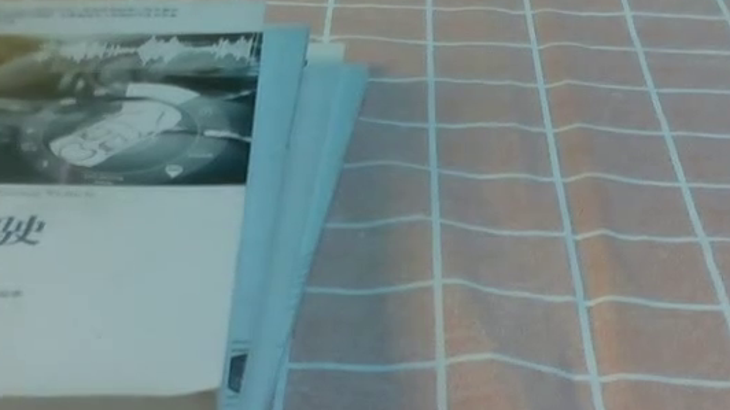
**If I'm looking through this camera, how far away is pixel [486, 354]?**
14.5 inches.

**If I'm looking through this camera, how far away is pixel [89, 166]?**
13.8 inches.

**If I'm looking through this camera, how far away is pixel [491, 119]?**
19.6 inches.

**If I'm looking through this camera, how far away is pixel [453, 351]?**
14.5 inches.

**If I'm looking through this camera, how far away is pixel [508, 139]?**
19.0 inches.

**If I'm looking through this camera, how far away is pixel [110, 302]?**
11.7 inches.

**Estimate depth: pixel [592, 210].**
17.3 inches.

